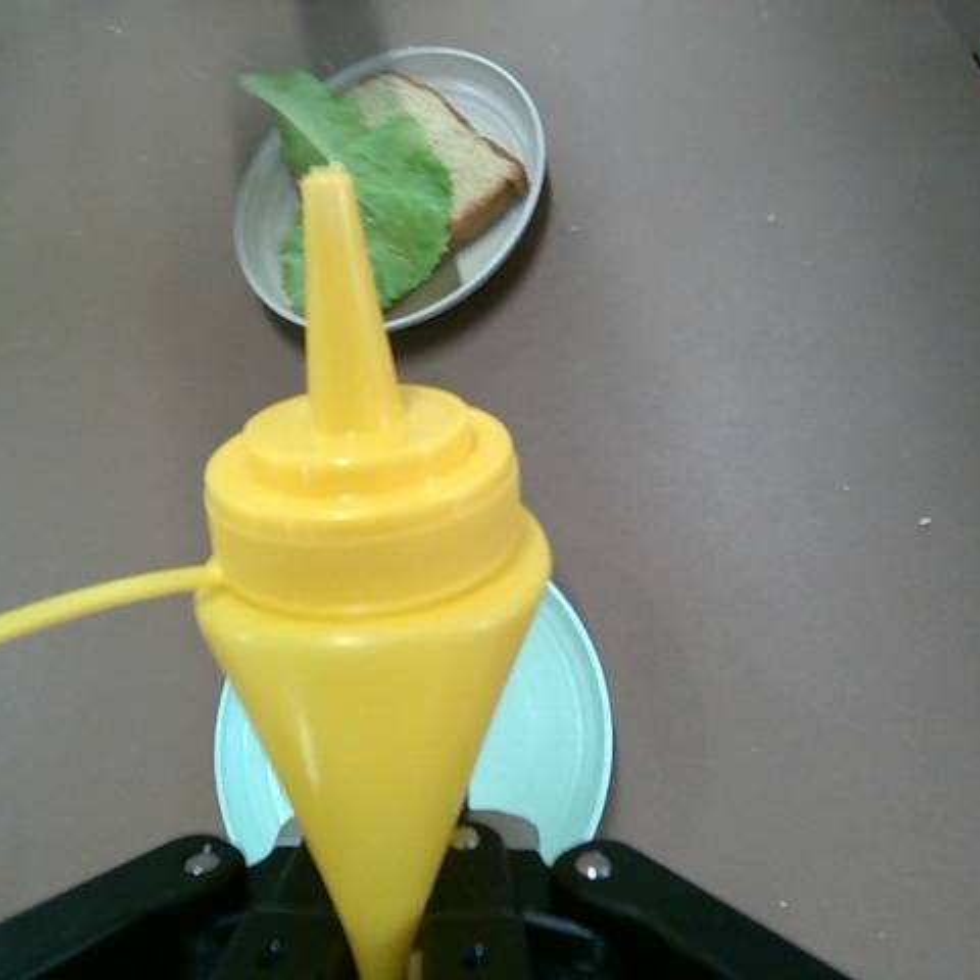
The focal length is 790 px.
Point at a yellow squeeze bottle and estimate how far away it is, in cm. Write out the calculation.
Location: (380, 560)
Edge pixels: (211, 526), (524, 632)
Size in pixels = sqrt((524 - 211)^2 + (632 - 526)^2) = 330 px
Actual size ≈ 4.1 cm
Distance = focal length * actual size / size in pixels = 790 * 4.1 / 330 = 9.8 cm
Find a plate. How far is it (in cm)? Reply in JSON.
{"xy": [476, 86], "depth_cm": 47.8}
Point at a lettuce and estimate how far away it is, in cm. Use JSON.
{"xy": [403, 182], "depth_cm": 44.3}
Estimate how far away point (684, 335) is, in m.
0.41
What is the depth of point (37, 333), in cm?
55.9
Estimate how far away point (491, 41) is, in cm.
51.5
